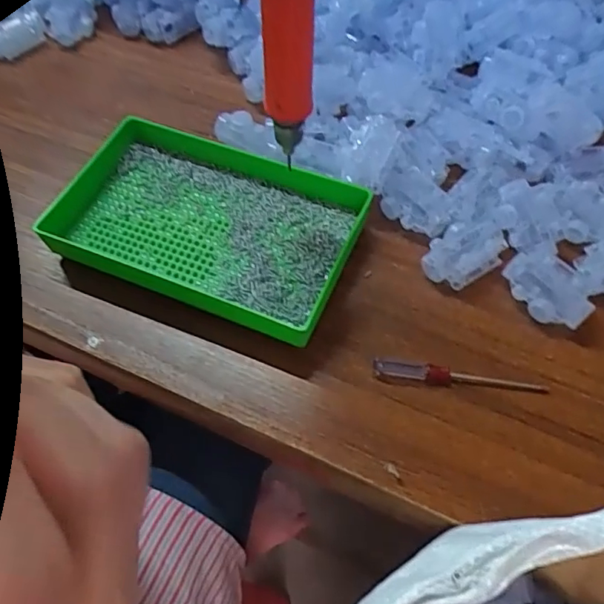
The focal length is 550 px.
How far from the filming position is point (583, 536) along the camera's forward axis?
0.240 metres

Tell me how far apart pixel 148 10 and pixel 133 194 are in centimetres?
24.7

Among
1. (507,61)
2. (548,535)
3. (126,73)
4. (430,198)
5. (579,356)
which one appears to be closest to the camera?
(548,535)

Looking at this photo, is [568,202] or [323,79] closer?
[568,202]

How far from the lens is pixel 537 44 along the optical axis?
0.521 m

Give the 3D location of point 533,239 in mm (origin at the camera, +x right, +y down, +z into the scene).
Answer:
(190, -52, 455)

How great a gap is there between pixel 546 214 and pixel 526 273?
64 millimetres

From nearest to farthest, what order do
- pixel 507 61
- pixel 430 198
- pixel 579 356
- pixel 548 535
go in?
pixel 548 535, pixel 579 356, pixel 430 198, pixel 507 61

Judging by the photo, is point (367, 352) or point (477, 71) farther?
point (477, 71)

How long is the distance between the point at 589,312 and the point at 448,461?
164 mm

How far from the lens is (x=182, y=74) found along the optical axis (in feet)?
1.935

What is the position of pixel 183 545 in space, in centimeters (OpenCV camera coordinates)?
(-9.6, 19.8, 45.0)

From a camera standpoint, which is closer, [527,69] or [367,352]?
[367,352]

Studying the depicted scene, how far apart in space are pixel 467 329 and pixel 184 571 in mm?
299

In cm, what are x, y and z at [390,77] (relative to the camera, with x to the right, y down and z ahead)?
(8.0, -20.3, 50.1)

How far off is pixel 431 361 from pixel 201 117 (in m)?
0.330

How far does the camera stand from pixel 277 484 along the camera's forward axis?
2.796 ft

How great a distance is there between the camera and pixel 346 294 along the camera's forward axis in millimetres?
457

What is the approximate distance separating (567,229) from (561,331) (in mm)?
90

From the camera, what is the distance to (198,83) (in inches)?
22.87

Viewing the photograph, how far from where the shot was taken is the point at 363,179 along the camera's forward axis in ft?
1.547

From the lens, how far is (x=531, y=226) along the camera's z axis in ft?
1.505

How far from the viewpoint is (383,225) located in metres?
0.492
